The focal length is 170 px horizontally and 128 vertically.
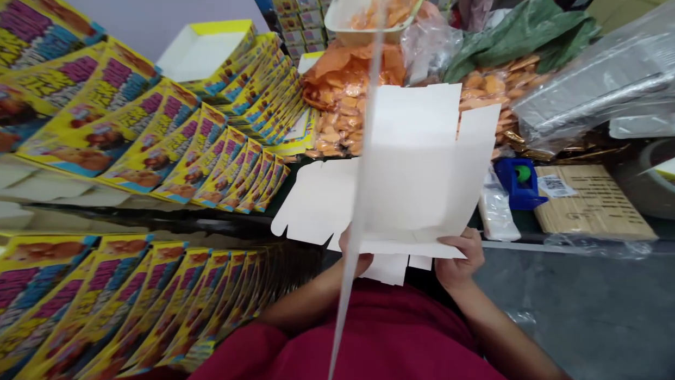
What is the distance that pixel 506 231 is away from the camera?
12.77 inches

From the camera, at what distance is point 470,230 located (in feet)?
0.749

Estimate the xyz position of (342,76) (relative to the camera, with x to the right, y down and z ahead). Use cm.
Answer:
(1.8, -47.9, 54.6)

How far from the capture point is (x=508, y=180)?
14.26 inches

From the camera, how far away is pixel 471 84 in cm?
43.6

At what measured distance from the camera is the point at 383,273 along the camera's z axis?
0.356 meters

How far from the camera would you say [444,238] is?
22.2 cm

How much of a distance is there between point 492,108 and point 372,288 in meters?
0.459

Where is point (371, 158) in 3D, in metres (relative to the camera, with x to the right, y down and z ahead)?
(0.062, -0.075, 0.304)

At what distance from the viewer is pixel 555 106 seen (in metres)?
0.318

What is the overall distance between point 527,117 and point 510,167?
170mm

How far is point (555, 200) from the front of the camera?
330 millimetres

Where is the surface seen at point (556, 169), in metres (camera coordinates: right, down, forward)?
(0.547, -0.067, 0.362)

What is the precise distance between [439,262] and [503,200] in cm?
26.9

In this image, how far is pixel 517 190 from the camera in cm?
33.9
